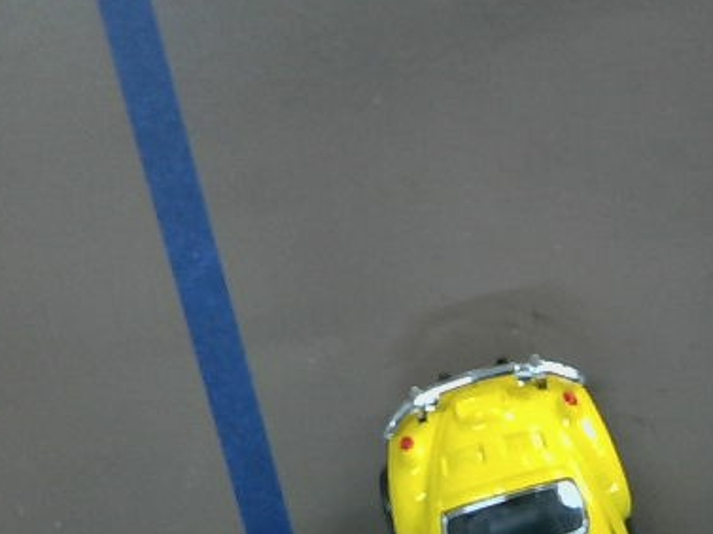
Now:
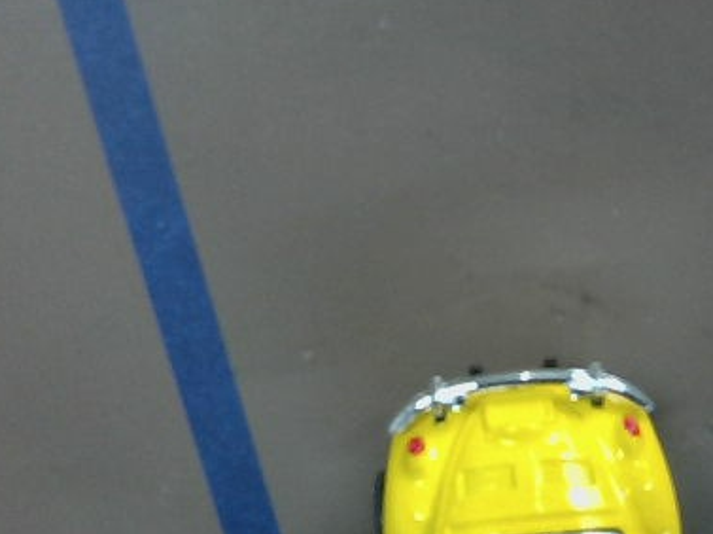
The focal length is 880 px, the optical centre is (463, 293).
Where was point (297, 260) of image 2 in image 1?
[306, 284]
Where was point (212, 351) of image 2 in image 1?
[234, 358]
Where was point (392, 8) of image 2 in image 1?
[384, 87]
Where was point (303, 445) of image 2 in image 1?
[307, 436]
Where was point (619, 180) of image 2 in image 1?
[561, 222]
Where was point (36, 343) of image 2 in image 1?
[89, 352]
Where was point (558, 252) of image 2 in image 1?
[514, 279]
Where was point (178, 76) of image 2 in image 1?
[213, 138]
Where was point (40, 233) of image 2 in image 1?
[96, 262]
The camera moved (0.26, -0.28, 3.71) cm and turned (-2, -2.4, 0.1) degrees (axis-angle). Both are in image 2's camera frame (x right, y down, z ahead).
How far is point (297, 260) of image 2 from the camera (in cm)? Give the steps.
Same point in image 1: (306, 284)
Lens distortion: small
Without the rotation = (306, 284) rotated by (2, 2.4, -0.1) degrees = (344, 254)
Shift in x = 344 − 297 = 47 px
Pixels from centre = 344 − 463 = -119 px
Depth = (focal length × move right − pixels from centre × move ahead) ÷ shift = (880 × 0.26 − (-119) × 3.71) ÷ 47 = (228.8 − (-441.49)) ÷ 47 = 670.29 ÷ 47 = 14.3 cm
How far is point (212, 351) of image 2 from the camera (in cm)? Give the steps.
Same point in image 1: (234, 358)
Lens distortion: small
Without the rotation = (234, 358) rotated by (2, 2.4, -0.1) degrees = (273, 327)
Shift in x = 273 − 212 = 61 px
Pixels from centre = 273 − 463 = -190 px
Depth = (focal length × move right − pixels from centre × move ahead) ÷ shift = (880 × 0.26 − (-190) × 3.71) ÷ 61 = (228.8 − (-704.9)) ÷ 61 = 933.7 ÷ 61 = 15.3 cm
